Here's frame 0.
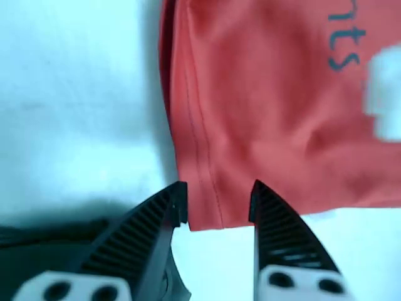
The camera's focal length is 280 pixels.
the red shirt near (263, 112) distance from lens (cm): 14
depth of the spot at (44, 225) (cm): 17
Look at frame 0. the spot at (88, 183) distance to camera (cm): 16
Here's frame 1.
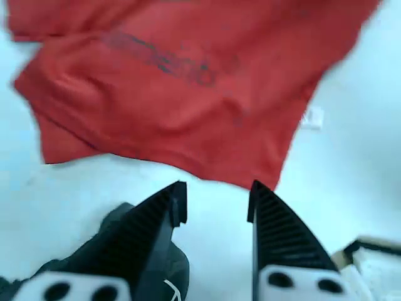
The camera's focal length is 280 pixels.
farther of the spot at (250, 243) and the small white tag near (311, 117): spot at (250, 243)
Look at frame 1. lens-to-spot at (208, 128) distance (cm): 22
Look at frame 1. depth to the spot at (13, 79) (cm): 22
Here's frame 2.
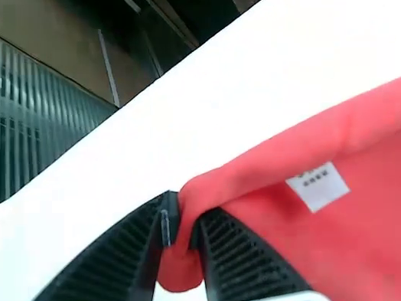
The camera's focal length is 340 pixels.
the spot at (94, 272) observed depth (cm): 9
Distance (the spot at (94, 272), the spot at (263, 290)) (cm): 4
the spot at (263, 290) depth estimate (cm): 9
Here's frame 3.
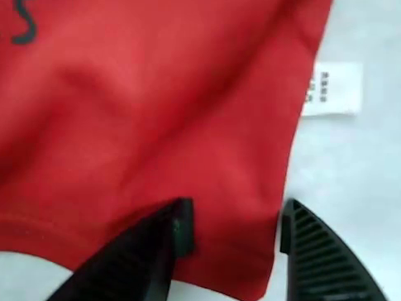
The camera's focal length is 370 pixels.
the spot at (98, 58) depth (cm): 11
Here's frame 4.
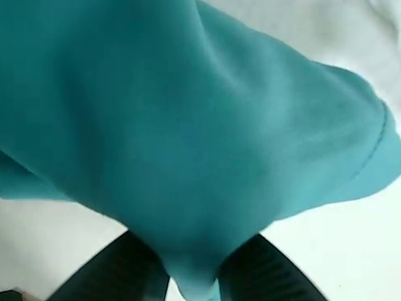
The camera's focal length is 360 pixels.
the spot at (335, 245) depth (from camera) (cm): 21
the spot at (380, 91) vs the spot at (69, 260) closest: spot at (380, 91)
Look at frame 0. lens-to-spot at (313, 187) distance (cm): 16
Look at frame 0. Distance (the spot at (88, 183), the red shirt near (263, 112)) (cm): 10
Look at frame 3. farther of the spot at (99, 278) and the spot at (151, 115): spot at (151, 115)
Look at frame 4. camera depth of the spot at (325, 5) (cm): 16
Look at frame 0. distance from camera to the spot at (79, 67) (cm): 13
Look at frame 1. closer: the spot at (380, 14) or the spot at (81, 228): spot at (380, 14)
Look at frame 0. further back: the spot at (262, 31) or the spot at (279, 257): spot at (262, 31)
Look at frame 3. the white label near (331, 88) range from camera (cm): 11
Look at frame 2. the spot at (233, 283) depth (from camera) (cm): 9
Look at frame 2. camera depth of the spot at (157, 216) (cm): 12
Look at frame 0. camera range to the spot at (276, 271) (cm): 8
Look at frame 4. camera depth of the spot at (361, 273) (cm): 22
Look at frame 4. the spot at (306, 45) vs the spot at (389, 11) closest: spot at (389, 11)
